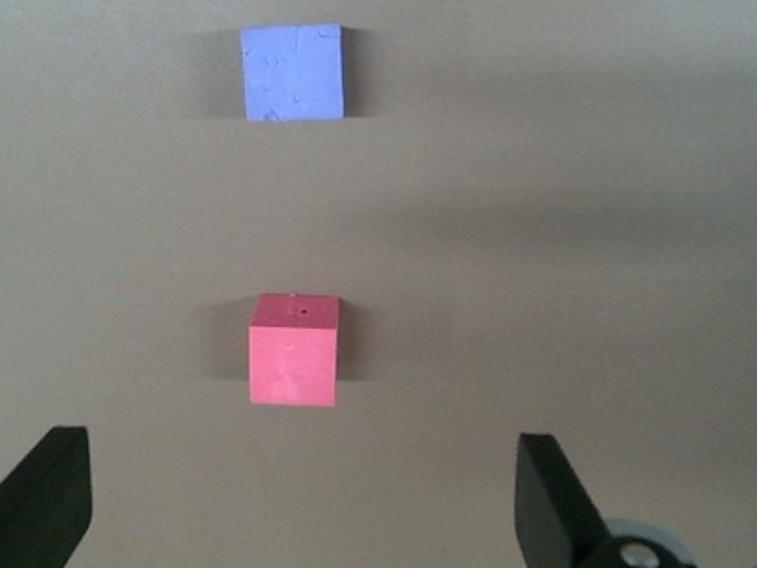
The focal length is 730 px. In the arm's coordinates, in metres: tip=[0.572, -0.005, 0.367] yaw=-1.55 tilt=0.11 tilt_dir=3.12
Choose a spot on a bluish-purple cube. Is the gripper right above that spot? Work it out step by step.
Bluish-purple cube: at (292, 62)
Where the gripper would land: (337, 184)
Error right in the image ≈ -0.024 m
Error up in the image ≈ 0.090 m
Image right, in the arm's axes = (cos(yaw), sin(yaw)) = (cos(-1.55), sin(-1.55)) = (0.021, -1.000)
Image up, in the arm's axes = (-sin(yaw), cos(yaw)) = (1.000, 0.021)
Move = error right * image right + error up * image up = -0.024 * (0.021, -1.000) + 0.090 * (1.000, 0.021) = (0.089, 0.026) m
Target = tip + move = (0.572, -0.005) + (0.089, 0.026) = (0.661, 0.021) m
Distance to move = sqrt(0.089^2 + 0.026^2) = 0.093 m
Lined up (within 0.02 m)? 0.093 >= 0.02, so no
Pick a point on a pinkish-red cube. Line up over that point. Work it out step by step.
Pinkish-red cube: at (296, 327)
Where the gripper would land: (337, 184)
Error right in the image ≈ -0.030 m
Error up in the image ≈ -0.090 m
Image right, in the arm's axes = (cos(yaw), sin(yaw)) = (cos(-1.55), sin(-1.55)) = (0.021, -1.000)
Image up, in the arm's axes = (-sin(yaw), cos(yaw)) = (1.000, 0.021)
Move = error right * image right + error up * image up = -0.030 * (0.021, -1.000) + (-0.090) * (1.000, 0.021) = (-0.091, 0.028) m
Target = tip + move = (0.572, -0.005) + (-0.091, 0.028) = (0.481, 0.023) m
Distance to move = sqrt((-0.091)^2 + 0.028^2) = 0.095 m
Lined up to begin with (within 0.02 m)? 0.095 >= 0.02, so no
